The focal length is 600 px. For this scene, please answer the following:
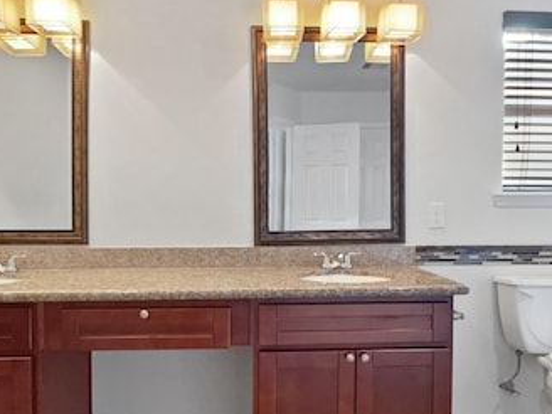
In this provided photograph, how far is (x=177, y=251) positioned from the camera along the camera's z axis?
2.77 meters

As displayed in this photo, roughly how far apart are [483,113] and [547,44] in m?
0.46

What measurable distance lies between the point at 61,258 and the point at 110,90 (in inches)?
30.1

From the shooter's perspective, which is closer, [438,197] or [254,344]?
[254,344]

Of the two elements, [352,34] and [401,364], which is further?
[352,34]

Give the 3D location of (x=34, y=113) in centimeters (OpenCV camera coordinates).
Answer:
(-101, -39, 279)

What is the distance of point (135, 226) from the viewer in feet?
9.13

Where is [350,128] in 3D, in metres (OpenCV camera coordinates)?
(0.35, -0.35, 2.73)

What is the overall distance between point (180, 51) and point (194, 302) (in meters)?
1.20

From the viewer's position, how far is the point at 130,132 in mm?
2795

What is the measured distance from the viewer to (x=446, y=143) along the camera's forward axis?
2.73 meters

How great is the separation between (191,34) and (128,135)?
0.52m

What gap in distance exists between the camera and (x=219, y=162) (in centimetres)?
277

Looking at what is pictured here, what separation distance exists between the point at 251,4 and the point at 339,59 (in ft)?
1.49

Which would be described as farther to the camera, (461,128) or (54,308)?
(461,128)

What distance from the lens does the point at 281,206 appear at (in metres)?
2.74

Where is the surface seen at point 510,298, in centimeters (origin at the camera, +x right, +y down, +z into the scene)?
(105, 41, 256)

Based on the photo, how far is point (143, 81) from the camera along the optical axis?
9.16 ft

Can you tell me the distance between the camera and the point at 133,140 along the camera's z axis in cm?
279

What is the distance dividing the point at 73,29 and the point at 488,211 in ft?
6.47

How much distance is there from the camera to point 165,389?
2804 mm
